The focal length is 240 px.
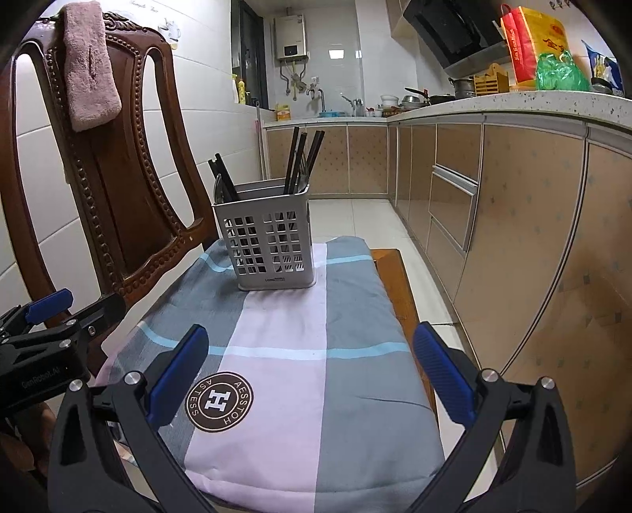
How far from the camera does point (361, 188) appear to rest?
2.226m

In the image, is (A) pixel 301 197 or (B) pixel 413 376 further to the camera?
(A) pixel 301 197

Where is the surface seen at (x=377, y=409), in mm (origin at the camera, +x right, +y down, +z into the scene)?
(60, 143, 188)

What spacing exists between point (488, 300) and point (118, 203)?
2.869ft

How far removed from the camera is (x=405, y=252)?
1324 mm

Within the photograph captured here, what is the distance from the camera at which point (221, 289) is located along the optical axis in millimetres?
406

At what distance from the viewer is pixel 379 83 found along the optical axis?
183.2cm

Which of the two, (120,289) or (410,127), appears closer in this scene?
(120,289)

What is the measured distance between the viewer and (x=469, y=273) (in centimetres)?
69.5

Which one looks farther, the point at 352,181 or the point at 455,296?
the point at 352,181

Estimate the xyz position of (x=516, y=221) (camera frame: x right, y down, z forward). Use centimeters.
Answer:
(49.0, -8.3, 43.0)

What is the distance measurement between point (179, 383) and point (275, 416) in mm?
164

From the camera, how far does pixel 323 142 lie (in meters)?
2.050

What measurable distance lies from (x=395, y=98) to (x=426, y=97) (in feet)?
2.020

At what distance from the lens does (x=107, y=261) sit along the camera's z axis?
0.790 feet

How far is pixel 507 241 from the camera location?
0.472m

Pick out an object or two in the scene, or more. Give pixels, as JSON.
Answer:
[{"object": "kitchen counter", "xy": [513, 106]}]

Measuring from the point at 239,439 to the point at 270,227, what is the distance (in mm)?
278
